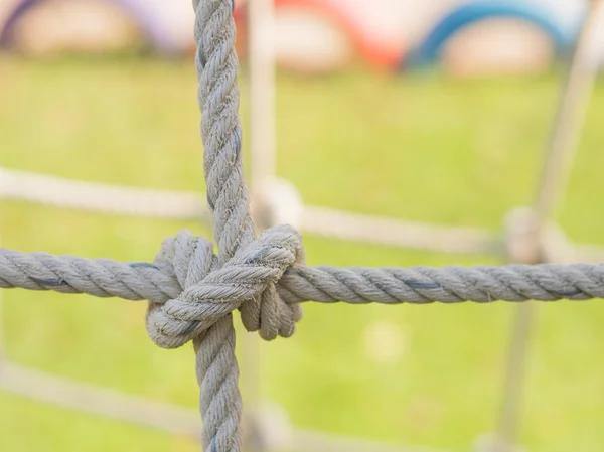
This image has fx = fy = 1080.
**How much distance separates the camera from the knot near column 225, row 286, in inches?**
Roughly 18.0 in from the viewpoint.

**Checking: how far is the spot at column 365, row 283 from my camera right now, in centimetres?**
Estimated at 48.4 cm.

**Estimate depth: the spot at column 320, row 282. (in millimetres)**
About 483 mm.

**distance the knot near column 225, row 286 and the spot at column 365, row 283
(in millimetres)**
Roughly 67 mm.

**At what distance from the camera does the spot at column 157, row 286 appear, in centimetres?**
Roughly 48.4 cm.

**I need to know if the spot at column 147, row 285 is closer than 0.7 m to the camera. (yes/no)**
yes

